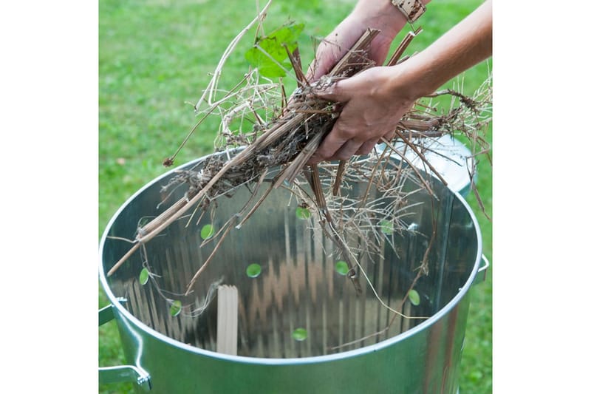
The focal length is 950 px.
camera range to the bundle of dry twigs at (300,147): 1.052 m
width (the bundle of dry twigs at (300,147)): 0.272 m
